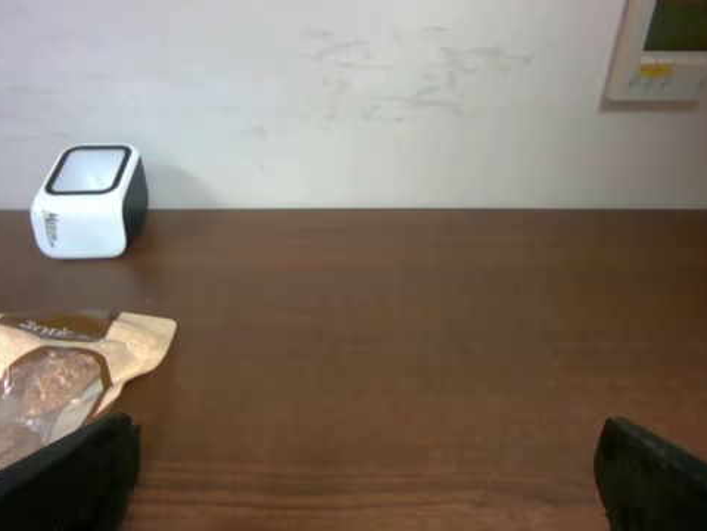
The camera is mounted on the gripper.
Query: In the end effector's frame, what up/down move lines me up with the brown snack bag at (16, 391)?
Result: 12 cm down
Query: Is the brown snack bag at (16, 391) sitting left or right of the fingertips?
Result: Left
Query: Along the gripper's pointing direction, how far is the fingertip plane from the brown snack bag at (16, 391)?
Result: 16 cm
